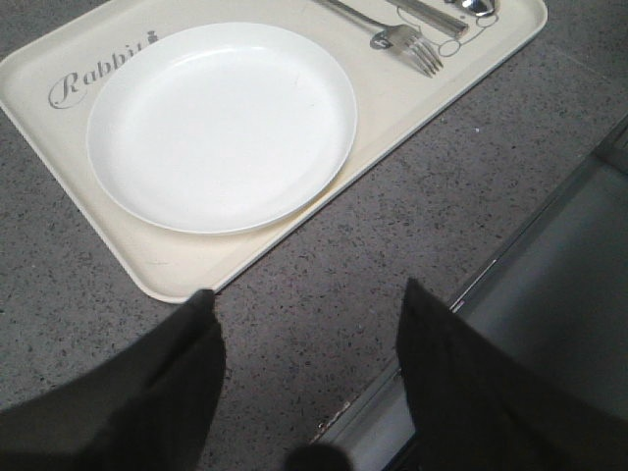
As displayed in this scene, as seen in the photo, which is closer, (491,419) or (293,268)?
(491,419)

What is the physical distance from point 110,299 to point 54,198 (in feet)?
0.297

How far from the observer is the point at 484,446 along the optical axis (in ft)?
0.255

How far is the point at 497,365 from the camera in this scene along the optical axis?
8.3 cm

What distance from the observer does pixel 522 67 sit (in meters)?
0.371

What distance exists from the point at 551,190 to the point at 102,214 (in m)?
0.295

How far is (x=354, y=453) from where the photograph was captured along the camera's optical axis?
0.247 meters

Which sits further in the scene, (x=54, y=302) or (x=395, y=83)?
(x=395, y=83)

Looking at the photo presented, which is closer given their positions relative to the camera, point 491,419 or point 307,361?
point 491,419

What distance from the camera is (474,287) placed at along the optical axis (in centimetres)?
29.4

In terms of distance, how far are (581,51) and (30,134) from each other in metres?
0.418

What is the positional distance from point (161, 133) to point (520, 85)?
10.53 inches

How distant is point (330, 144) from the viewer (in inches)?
13.13

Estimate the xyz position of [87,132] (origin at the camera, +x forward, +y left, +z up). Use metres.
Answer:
(0.327, 0.153, 0.055)

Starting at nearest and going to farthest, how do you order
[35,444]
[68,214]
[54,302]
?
[35,444], [54,302], [68,214]

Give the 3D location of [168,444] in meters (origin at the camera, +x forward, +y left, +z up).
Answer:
(0.082, 0.025, -0.039)

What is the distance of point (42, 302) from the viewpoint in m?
0.292

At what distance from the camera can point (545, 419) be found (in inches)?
2.68

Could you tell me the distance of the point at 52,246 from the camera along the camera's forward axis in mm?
311

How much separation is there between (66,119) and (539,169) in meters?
0.341

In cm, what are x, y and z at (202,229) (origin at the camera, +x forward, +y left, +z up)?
(30.2, 7.0, -1.0)

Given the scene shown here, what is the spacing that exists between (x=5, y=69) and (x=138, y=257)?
0.683 feet

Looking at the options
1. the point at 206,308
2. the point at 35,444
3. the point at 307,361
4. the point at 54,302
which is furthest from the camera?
the point at 54,302
